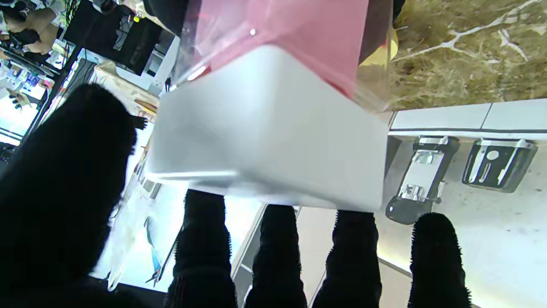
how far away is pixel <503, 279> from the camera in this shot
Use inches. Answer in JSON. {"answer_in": 18.6}
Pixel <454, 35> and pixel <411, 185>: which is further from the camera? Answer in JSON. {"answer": "pixel <411, 185>"}
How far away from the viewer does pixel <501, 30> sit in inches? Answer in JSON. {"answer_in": 15.5}
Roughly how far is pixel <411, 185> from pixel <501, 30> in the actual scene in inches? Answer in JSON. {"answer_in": 14.9}
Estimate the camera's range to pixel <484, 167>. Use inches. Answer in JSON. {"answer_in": 23.3}
